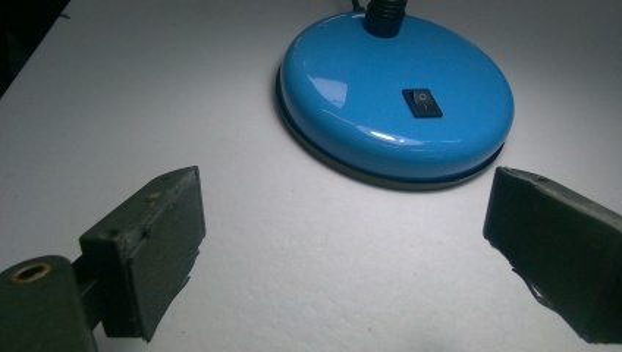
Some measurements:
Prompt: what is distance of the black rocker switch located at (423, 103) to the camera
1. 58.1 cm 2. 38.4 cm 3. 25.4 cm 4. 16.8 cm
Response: 4.

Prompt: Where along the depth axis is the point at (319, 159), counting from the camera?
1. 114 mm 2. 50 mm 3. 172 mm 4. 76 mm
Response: 3.

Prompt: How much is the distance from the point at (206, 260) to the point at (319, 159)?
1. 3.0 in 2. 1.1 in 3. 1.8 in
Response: 1.

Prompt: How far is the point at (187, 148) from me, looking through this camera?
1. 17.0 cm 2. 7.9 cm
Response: 1.

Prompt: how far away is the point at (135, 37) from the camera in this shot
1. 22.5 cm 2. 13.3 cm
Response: 1.

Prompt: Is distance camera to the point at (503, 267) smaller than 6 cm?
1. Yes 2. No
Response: 2.

